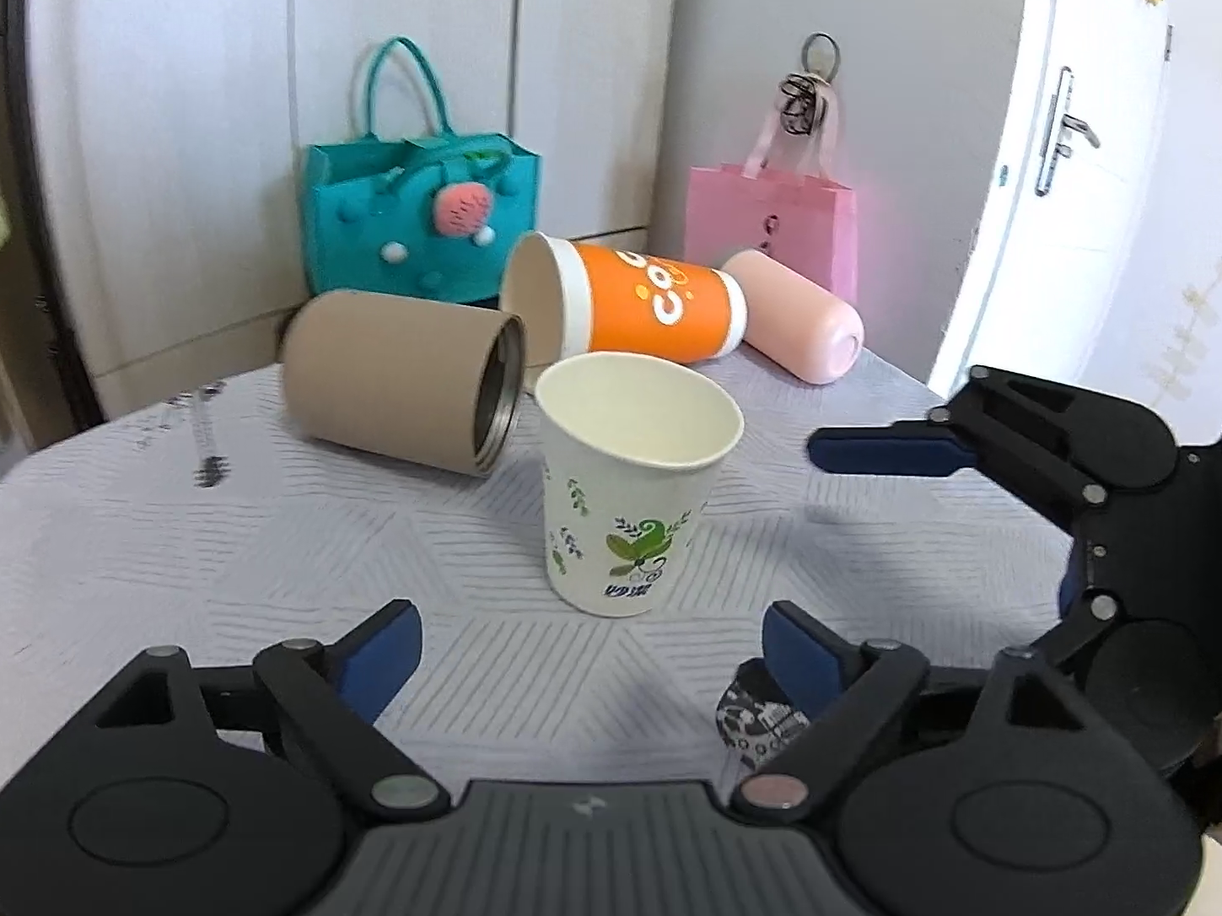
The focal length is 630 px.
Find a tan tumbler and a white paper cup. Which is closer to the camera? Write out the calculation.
Tan tumbler: at (404, 381), depth ≈ 25.0 cm
White paper cup: at (634, 482), depth ≈ 18.5 cm
Comparison: 18.5 < 25.0
Closer to the camera: white paper cup
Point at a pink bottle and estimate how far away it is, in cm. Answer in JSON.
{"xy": [796, 326], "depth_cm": 37.4}
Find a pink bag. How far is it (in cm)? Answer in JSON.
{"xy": [772, 221], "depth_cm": 89.5}
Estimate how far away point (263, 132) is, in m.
0.65
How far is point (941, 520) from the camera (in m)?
0.29
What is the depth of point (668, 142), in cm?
110.2
